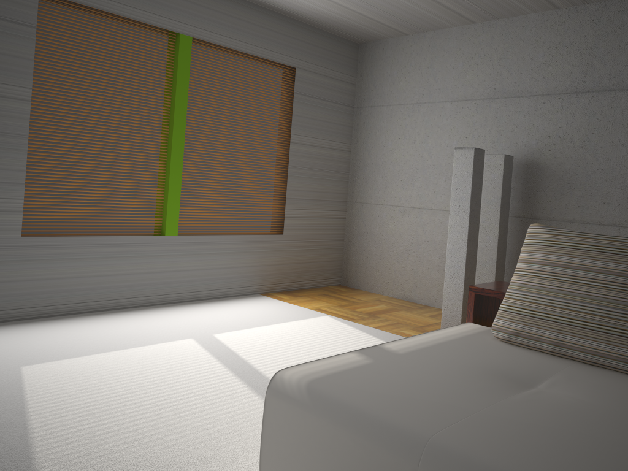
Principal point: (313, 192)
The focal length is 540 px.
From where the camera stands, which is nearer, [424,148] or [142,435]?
[142,435]

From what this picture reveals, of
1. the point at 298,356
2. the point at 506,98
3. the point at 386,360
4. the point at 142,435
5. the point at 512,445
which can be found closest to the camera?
the point at 512,445

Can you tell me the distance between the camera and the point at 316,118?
654 centimetres

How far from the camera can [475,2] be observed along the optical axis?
17.3ft

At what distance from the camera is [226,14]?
5.53m

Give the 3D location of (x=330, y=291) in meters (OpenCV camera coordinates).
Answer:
(0.20, 1.20, 6.58)

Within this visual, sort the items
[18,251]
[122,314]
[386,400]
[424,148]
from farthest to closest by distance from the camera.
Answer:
1. [424,148]
2. [122,314]
3. [18,251]
4. [386,400]

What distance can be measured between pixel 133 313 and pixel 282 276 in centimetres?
194

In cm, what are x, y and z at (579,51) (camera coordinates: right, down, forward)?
(251, -133, 512)

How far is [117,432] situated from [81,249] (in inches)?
94.1

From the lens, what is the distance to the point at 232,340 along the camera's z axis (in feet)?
13.7

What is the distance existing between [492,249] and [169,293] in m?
3.16

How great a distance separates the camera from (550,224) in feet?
17.1

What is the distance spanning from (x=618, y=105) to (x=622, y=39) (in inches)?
23.5

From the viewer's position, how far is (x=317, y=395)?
1.88 meters

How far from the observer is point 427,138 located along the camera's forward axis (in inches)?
246

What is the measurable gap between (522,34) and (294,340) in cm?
379

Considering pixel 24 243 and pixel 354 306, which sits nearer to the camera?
pixel 24 243

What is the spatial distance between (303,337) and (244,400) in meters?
1.41

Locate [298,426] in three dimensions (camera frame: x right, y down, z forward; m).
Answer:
(-0.05, 0.82, 1.89)

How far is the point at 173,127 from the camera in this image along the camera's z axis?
516cm

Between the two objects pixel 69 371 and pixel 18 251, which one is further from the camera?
pixel 18 251

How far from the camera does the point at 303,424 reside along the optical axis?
1.87 metres
